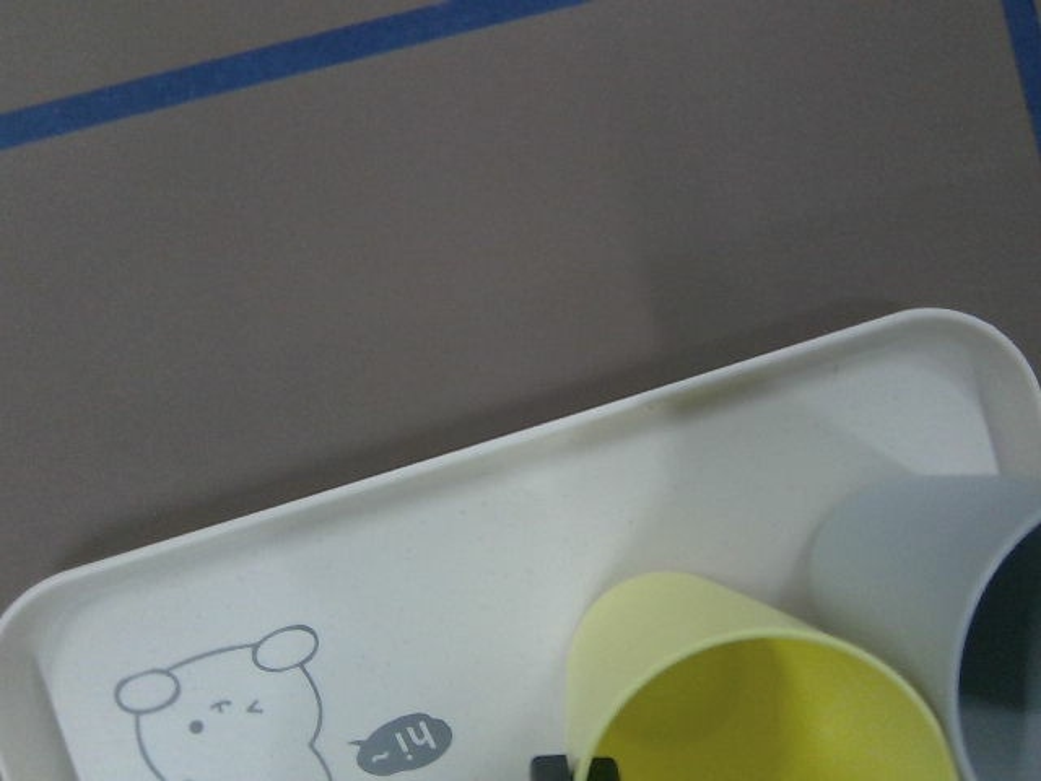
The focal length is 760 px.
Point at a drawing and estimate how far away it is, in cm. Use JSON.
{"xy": [230, 715], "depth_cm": 21.8}
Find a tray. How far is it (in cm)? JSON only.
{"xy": [370, 627], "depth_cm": 21.9}
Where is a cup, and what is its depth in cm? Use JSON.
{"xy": [695, 682], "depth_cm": 21.9}
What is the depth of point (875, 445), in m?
0.224
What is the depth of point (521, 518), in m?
0.220
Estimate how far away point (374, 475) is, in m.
0.219
